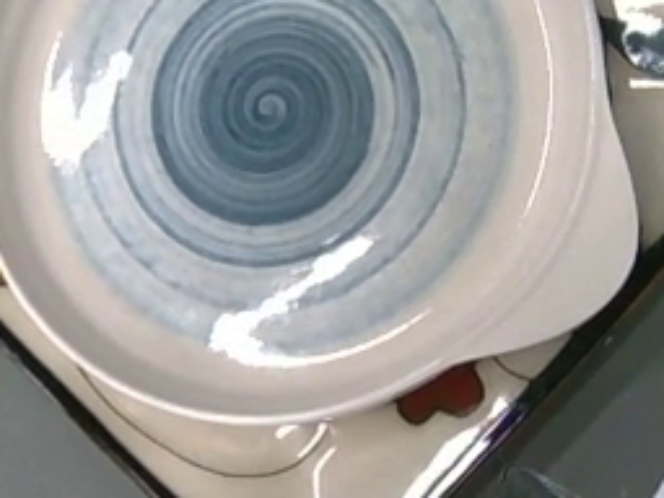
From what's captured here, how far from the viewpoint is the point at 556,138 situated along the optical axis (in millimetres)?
285

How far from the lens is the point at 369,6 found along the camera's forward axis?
12.06 inches

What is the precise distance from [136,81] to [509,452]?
0.16 meters

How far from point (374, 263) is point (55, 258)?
3.83 inches

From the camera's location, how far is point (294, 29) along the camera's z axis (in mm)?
310

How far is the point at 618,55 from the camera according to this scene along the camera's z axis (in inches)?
11.75

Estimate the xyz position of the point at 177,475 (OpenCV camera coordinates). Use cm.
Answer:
(-4.7, 6.9, 30.2)

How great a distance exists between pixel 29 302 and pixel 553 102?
0.16 meters

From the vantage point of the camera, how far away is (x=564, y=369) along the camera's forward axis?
28.5 centimetres

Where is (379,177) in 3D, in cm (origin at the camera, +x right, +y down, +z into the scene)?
(1.3, -2.0, 29.9)

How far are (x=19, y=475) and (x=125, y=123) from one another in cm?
12.4

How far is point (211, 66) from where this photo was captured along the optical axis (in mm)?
313

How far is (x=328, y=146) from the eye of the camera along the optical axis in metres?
0.30

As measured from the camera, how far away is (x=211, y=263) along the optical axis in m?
0.30

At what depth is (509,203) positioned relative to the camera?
11.39 inches

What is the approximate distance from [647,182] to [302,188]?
95mm

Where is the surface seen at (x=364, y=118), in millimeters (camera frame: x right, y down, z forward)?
(9, -37, 302)

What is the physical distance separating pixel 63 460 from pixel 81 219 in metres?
0.08
